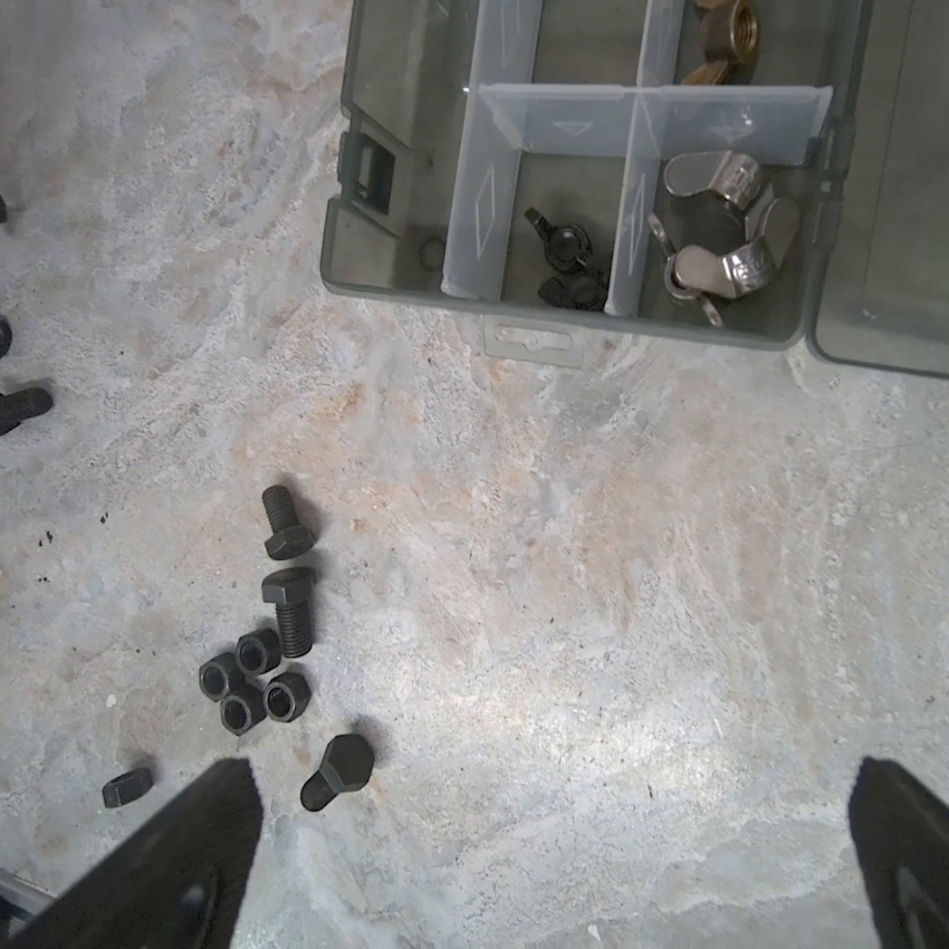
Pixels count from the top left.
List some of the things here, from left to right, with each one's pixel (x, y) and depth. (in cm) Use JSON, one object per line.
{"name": "black hex nut", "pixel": [130, 786], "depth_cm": 35.2}
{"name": "black hex nut", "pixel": [222, 675], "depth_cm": 33.4}
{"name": "black hex nut", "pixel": [242, 710], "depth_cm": 34.2}
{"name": "black hex nut", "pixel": [257, 653], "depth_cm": 33.6}
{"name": "black hex nut", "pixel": [288, 694], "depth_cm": 32.2}
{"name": "black hex bolt", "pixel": [289, 590], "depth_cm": 30.8}
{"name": "black hex bolt", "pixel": [290, 539], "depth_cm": 31.0}
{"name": "black hex bolt", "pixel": [346, 765], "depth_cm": 30.6}

